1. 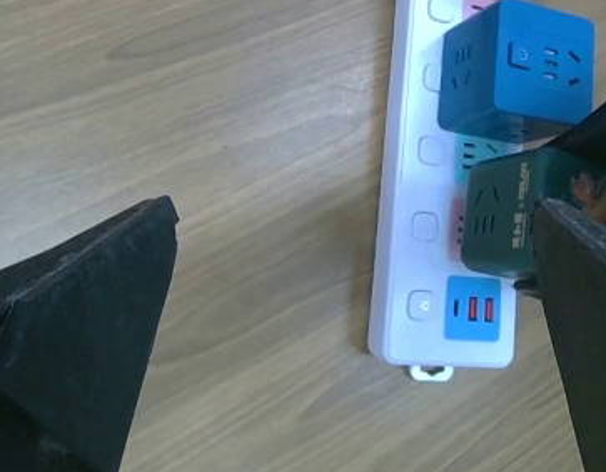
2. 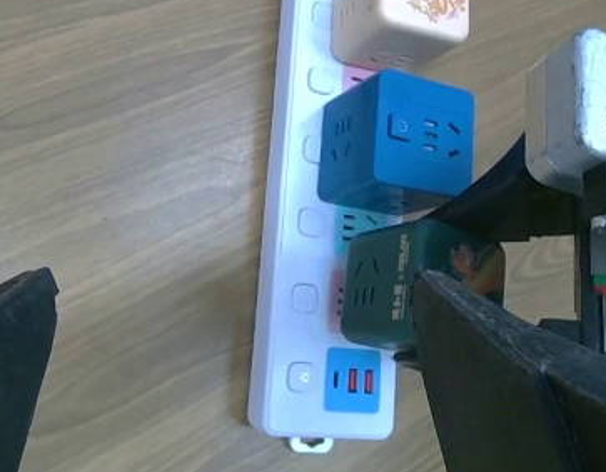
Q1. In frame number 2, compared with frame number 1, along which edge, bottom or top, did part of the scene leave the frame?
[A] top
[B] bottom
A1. B

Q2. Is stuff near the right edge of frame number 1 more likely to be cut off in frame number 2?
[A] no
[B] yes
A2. A

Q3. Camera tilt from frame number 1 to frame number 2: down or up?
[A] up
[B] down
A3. A

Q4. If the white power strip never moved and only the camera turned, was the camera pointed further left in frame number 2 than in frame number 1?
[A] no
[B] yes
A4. A

